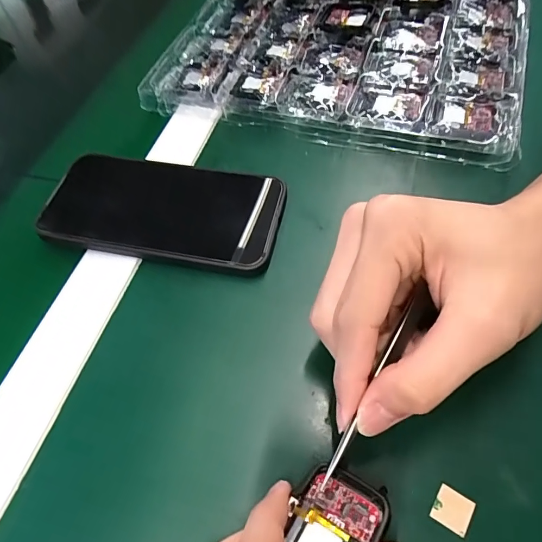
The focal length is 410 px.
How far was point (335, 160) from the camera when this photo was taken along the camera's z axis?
31.6 centimetres

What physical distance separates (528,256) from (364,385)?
0.288ft

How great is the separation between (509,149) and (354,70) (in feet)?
0.426

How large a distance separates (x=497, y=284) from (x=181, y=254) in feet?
0.569

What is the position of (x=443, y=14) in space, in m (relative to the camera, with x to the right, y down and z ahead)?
(0.148, -0.219, 0.349)

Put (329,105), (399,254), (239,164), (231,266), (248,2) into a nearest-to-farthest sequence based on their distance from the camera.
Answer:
(399,254), (231,266), (329,105), (239,164), (248,2)

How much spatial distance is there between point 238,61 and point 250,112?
6.3 cm

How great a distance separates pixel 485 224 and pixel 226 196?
163 mm

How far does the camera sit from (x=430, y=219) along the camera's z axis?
0.170 m

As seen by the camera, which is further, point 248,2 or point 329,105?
point 248,2

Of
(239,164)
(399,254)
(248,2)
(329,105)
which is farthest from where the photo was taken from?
(248,2)

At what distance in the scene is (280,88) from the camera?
31.9 cm

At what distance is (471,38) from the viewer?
33.8 cm

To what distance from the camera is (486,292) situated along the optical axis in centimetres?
16.2

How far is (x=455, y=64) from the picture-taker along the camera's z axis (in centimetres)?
31.9

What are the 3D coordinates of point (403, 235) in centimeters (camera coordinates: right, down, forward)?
(5.4, -1.4, 16.6)

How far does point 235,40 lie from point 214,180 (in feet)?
0.550

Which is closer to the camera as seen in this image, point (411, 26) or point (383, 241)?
point (383, 241)

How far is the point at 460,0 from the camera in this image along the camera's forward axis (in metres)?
0.358

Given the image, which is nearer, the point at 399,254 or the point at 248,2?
the point at 399,254

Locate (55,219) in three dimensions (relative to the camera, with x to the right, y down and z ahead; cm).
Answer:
(-14.4, -3.4, 27.1)

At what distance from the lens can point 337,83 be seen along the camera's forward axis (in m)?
0.320

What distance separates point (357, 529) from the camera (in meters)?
0.164
